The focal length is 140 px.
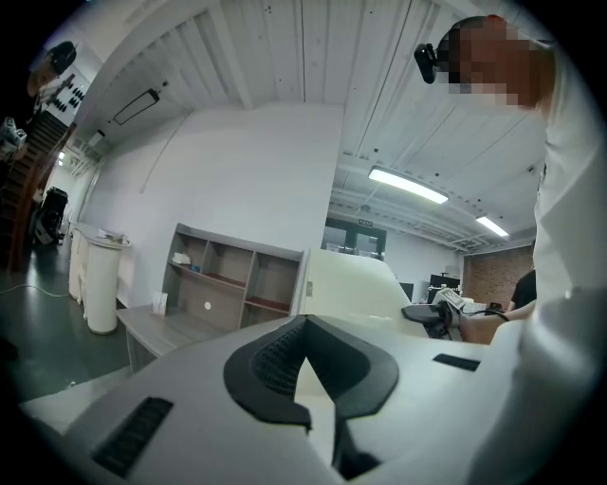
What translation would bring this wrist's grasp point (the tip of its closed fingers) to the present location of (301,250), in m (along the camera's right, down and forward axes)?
(-0.025, 0.003, 0.787)

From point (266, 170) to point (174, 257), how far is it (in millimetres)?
947

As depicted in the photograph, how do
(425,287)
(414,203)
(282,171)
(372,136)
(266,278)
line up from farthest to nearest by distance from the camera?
(425,287), (414,203), (372,136), (282,171), (266,278)

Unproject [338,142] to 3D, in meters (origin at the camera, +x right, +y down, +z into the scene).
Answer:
(0.297, -0.861, 1.079)

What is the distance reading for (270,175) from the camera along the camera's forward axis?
101.3 centimetres

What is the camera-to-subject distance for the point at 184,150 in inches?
44.56

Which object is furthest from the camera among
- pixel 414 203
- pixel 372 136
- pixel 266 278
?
pixel 414 203

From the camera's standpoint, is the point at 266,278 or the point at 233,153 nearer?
the point at 266,278

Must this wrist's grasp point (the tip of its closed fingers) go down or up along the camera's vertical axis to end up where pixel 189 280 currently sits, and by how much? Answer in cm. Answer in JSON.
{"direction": "down", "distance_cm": 23.5}

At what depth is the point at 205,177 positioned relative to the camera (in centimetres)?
103.5

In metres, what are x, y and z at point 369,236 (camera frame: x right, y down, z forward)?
(1.819, -0.146, 3.768)

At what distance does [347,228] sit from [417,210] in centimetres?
179.3

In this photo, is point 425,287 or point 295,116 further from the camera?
point 425,287

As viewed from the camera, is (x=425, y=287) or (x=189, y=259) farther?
(x=425, y=287)

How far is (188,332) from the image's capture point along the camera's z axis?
64.9cm

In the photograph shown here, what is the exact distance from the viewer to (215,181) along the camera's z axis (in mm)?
1022

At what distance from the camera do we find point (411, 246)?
3.601 m

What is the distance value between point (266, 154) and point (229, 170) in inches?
13.14

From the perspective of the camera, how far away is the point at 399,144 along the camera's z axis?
4.709ft

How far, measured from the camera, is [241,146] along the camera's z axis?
1.093 meters

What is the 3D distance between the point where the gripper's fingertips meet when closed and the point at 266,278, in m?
0.815

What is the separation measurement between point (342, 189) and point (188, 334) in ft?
9.918

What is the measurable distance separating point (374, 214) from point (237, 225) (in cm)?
352.6

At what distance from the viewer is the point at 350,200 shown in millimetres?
2903

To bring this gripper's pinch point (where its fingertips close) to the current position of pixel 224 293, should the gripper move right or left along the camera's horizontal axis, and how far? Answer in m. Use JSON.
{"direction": "left", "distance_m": 0.535}

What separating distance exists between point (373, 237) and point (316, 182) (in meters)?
3.337

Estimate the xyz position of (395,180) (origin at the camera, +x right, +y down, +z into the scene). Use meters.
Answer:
(1.158, -0.772, 1.541)
